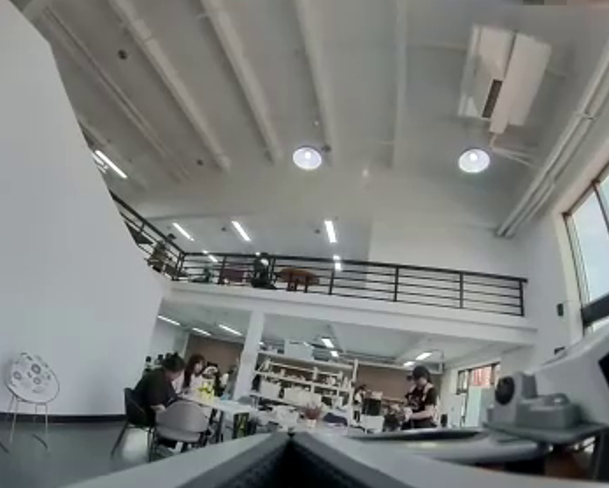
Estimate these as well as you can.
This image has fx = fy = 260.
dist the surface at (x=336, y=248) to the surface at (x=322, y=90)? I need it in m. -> 4.50
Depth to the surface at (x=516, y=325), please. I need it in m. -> 4.02
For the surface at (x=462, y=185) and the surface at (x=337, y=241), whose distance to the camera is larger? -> surface at (x=337, y=241)
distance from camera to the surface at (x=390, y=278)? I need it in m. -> 5.25
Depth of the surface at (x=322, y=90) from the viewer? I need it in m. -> 4.87
